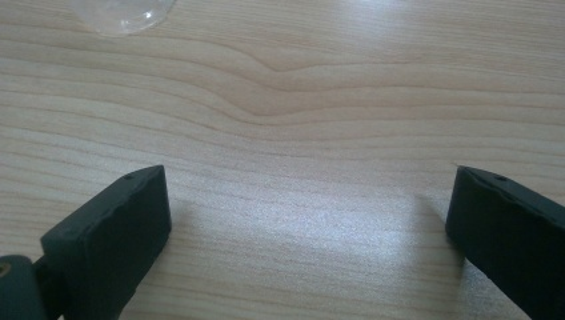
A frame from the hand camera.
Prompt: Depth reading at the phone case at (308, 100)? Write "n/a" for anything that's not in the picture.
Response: n/a

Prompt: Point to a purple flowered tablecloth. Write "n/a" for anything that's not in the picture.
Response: n/a

